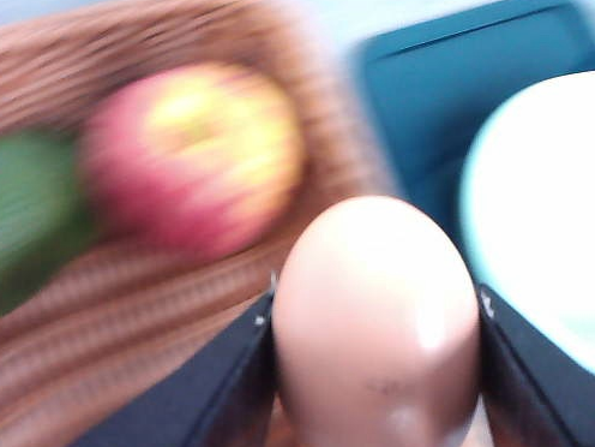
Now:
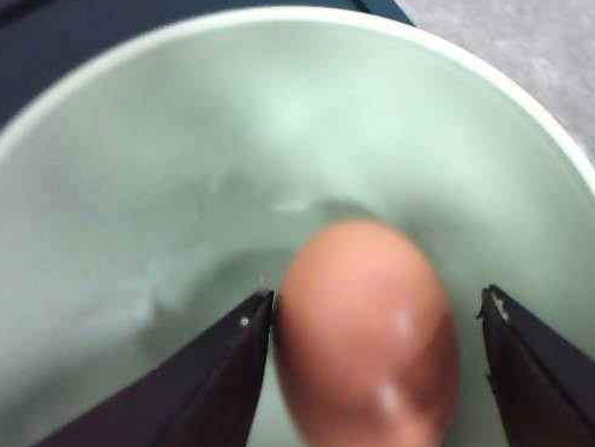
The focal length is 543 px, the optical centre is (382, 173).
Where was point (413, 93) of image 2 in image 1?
out of view
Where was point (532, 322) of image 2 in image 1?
on the gripper
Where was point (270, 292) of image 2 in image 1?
on the gripper
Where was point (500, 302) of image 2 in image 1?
on the gripper
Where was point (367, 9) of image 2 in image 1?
out of view
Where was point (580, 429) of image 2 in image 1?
on the gripper
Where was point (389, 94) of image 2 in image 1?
out of view
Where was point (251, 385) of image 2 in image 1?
on the gripper
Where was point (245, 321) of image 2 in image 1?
on the gripper
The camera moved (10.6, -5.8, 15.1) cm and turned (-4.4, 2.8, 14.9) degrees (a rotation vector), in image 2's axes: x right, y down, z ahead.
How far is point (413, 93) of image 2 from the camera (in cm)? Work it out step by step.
In image 1: out of view, so can't triangulate
Depth ~ 13.1 cm
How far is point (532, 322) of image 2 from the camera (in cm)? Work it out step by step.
In image 1: it moves with the camera, so can't triangulate
Depth ~ 10.7 cm
